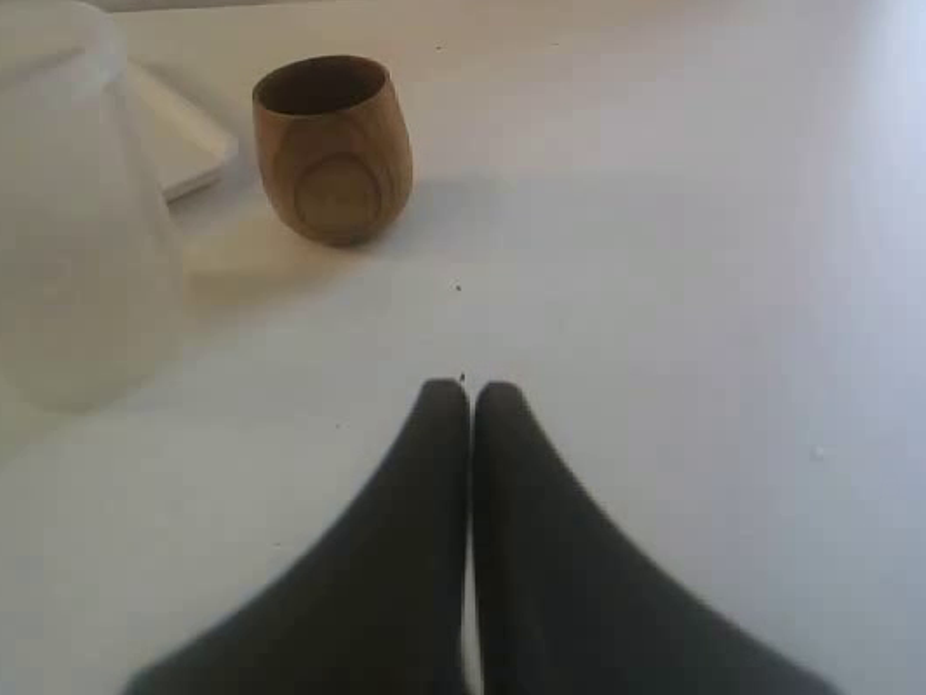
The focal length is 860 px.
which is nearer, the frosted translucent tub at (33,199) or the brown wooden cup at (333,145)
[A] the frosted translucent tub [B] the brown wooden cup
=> A
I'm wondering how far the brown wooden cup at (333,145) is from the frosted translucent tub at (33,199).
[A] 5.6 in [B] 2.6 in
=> A
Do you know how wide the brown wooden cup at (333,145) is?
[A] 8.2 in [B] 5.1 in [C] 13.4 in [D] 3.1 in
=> D
